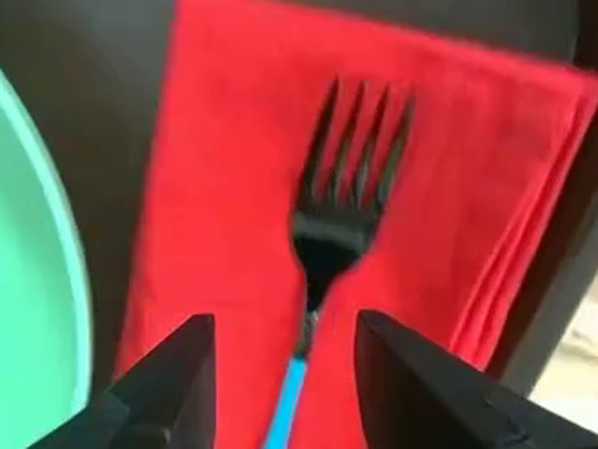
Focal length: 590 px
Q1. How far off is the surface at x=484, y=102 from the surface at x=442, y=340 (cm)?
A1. 7.1

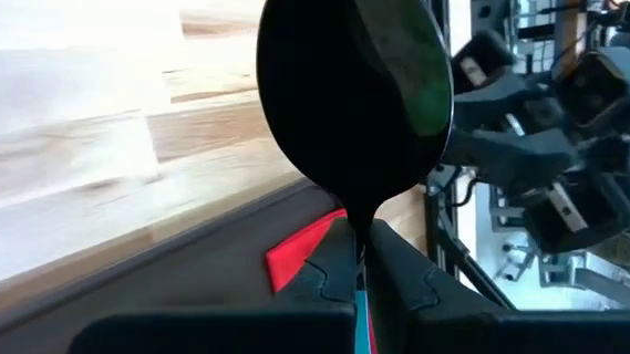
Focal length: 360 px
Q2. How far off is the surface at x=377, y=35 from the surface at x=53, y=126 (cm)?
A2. 24.0

